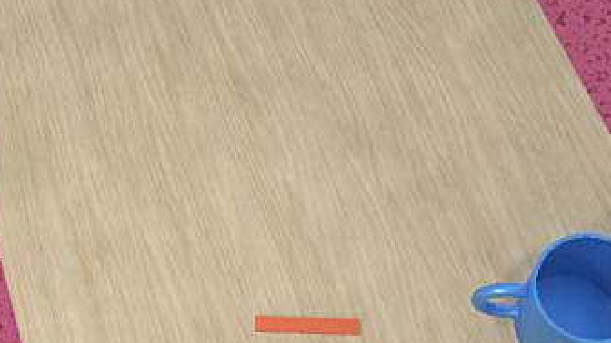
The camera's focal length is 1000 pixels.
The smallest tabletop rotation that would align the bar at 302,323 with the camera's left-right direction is 2°.
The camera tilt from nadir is 24°.
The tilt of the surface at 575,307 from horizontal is 0°.
